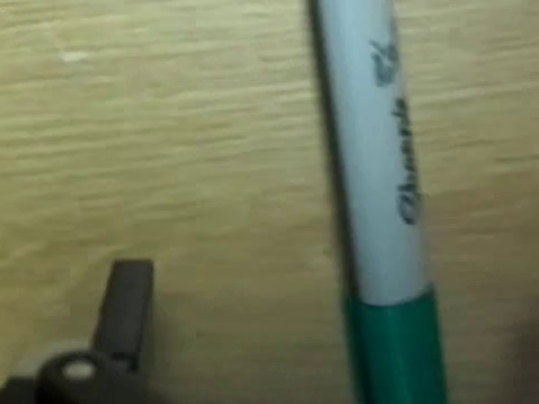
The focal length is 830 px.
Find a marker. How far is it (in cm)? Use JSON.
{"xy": [394, 336], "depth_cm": 19.3}
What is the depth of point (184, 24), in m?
0.20
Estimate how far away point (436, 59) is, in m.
0.20
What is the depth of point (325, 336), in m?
0.22
